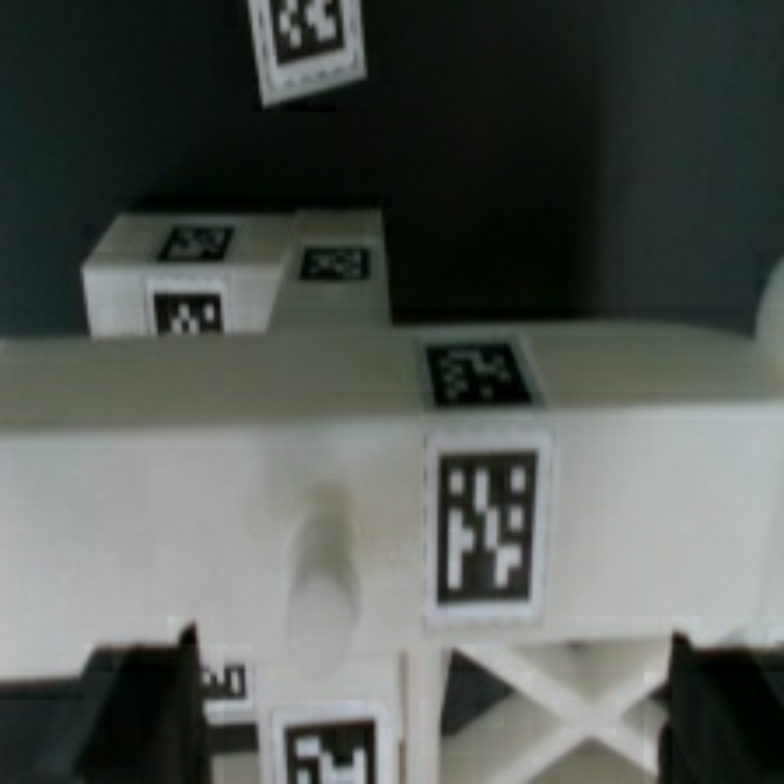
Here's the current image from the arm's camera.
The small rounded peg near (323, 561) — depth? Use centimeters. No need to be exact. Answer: 9 cm.
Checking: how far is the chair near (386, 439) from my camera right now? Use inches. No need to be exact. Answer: 4 in.
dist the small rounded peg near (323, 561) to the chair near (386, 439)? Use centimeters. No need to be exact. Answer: 2 cm.
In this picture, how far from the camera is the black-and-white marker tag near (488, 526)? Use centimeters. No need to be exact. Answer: 11 cm.
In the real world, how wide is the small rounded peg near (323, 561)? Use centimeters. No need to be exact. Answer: 1 cm.
